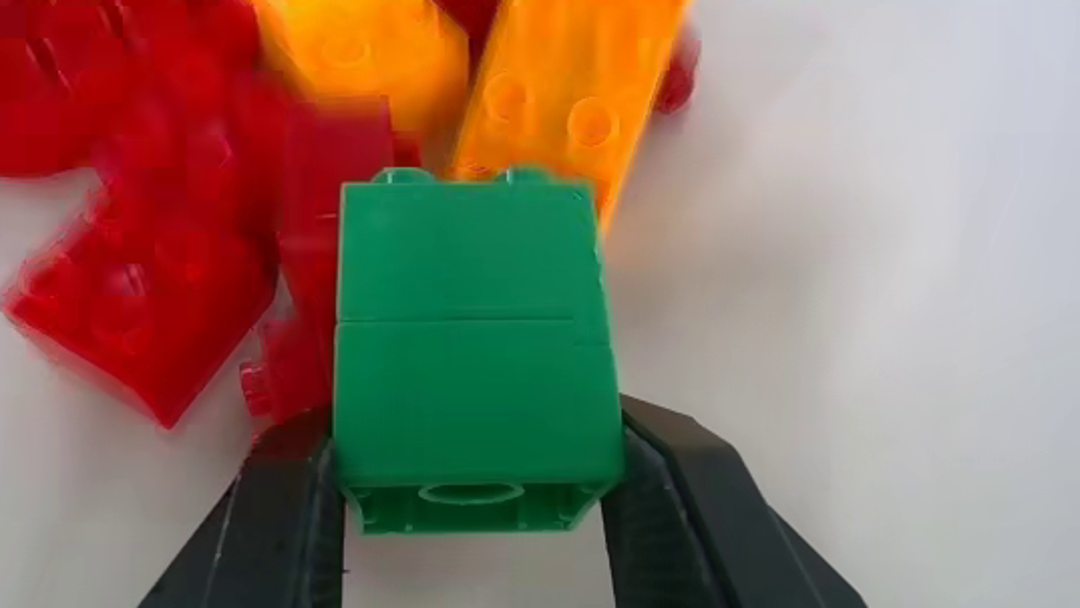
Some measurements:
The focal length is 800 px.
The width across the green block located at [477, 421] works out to 0.030 metres.
